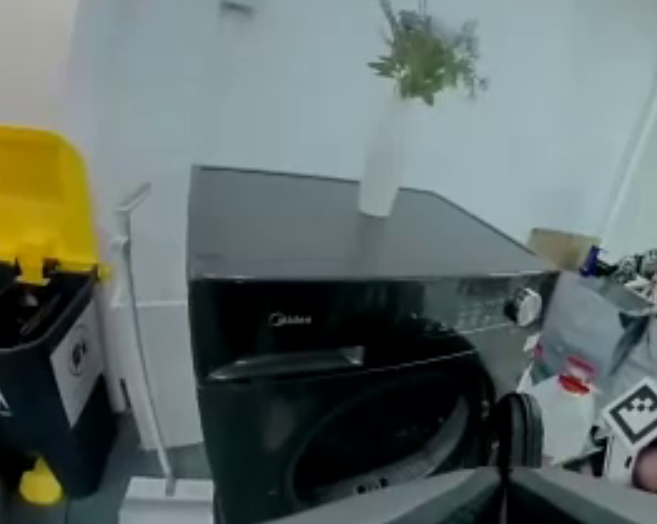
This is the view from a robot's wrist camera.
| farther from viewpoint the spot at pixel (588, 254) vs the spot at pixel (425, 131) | the spot at pixel (588, 254) |
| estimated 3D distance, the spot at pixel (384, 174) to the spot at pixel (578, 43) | 129.4cm |
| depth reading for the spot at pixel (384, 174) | 65.4cm |
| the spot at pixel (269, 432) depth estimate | 51.7cm |
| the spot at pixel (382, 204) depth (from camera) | 68.0cm |
